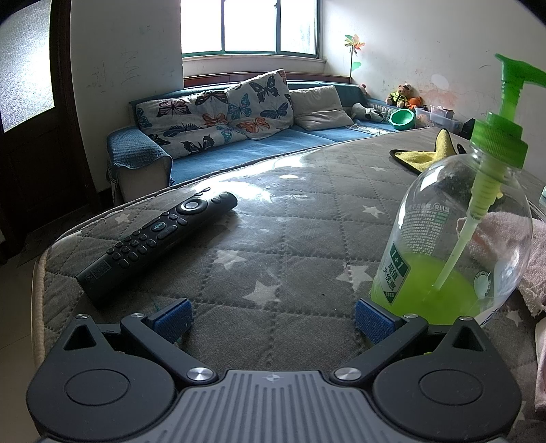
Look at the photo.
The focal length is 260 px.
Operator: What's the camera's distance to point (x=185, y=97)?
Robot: 124.6 cm
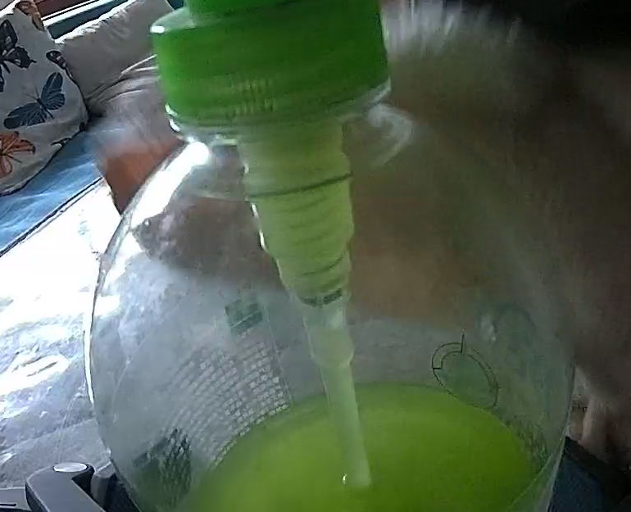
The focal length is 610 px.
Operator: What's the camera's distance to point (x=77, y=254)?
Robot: 30.5 cm
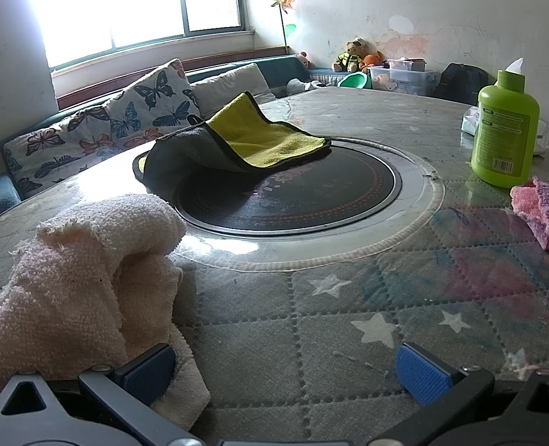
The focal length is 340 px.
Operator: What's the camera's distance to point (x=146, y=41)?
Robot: 233.7 cm
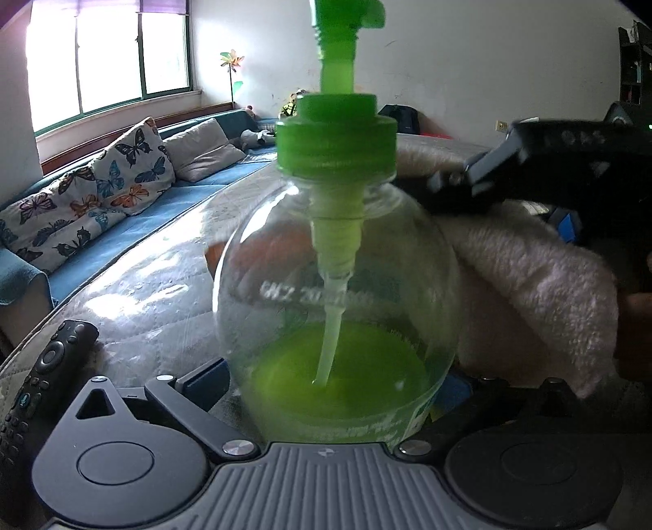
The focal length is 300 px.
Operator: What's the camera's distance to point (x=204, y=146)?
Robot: 172.1 cm
